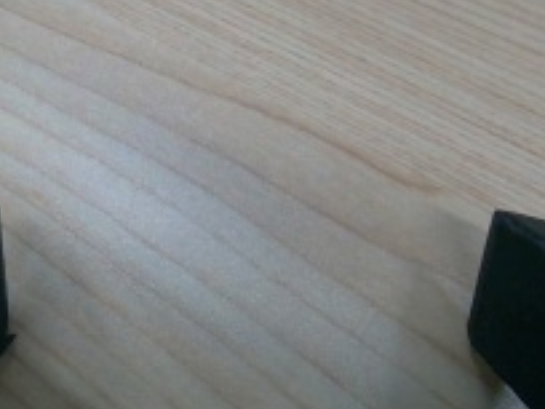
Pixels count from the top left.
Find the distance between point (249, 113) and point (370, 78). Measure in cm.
2.8
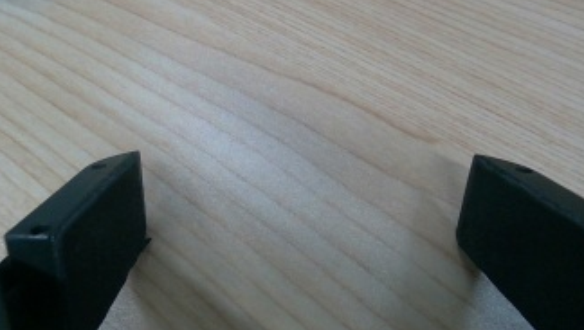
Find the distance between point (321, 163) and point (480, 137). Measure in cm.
4.7
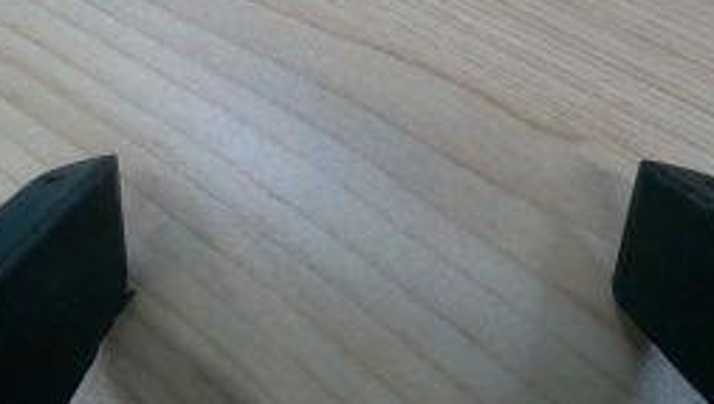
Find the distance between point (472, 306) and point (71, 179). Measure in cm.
6.4
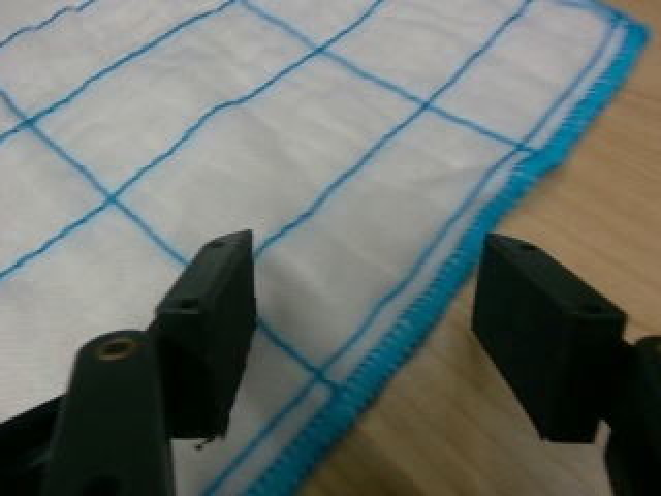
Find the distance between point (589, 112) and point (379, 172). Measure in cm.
7.5
